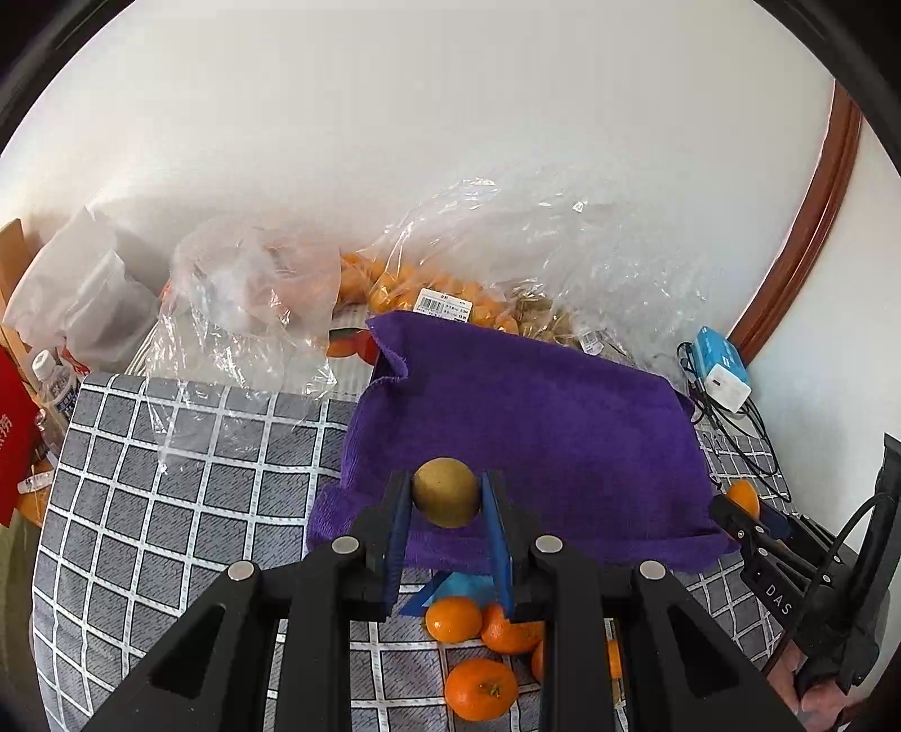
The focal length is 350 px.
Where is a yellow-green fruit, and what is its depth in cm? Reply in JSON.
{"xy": [445, 486], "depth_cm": 11.3}
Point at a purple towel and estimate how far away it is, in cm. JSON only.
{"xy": [592, 443], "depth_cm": 30.5}
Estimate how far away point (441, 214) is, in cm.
33.5
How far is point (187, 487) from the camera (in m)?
0.19
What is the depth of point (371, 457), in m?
0.22
